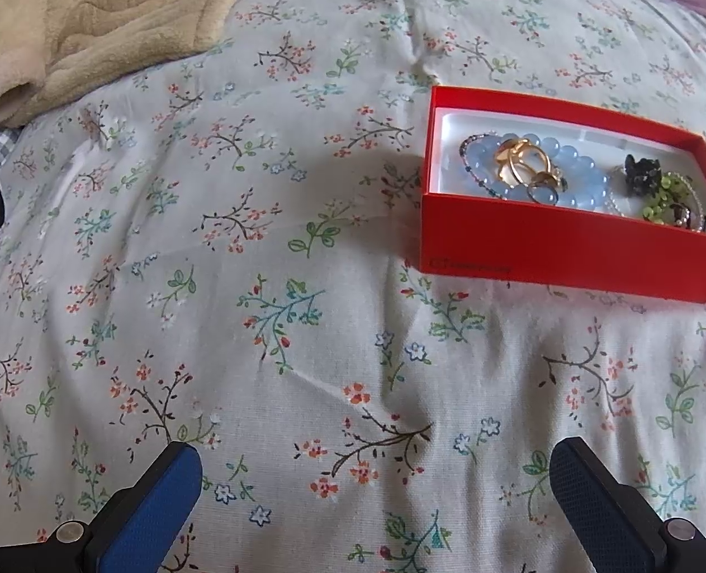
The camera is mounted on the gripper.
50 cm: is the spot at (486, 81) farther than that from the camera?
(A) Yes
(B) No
(B) No
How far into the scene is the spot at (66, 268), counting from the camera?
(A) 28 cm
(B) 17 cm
(A) 28 cm
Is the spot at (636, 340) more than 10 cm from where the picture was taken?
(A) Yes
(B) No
(A) Yes
